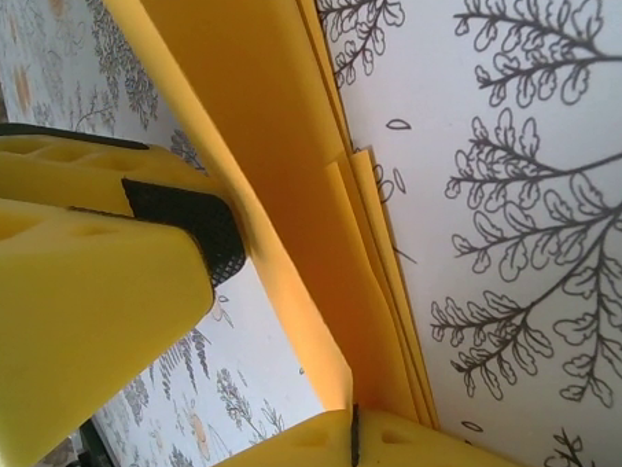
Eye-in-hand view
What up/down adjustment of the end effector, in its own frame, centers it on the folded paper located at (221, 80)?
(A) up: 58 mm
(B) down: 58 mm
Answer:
A
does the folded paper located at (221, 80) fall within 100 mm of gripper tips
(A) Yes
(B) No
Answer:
A
